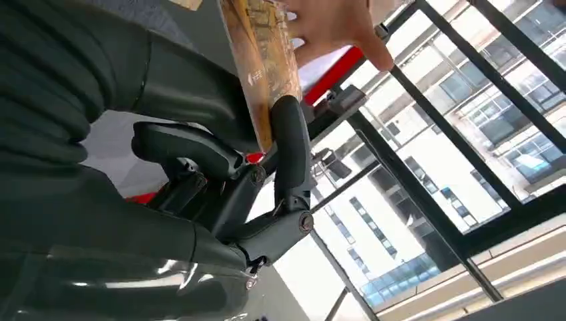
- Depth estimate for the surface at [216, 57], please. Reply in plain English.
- From where the picture was taken, the surface at [216, 57] is about 1.075 metres away.
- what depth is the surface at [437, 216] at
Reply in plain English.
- Looking through the camera, the surface at [437, 216] is about 2.680 metres away.
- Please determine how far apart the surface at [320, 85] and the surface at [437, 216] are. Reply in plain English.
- Going straight from the surface at [320, 85] to the surface at [437, 216] covers 2.238 metres.
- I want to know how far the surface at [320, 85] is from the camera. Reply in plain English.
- The camera is separated from the surface at [320, 85] by 1.037 metres.
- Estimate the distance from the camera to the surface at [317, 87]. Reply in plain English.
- Seen from the camera, the surface at [317, 87] lies at a depth of 1.042 metres.
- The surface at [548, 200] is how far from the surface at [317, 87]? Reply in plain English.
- Measured in 3D, the distance from the surface at [317, 87] to the surface at [548, 200] is 2.404 metres.
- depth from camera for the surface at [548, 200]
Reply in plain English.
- Along the camera's viewing axis, the surface at [548, 200] is 2.275 metres out.
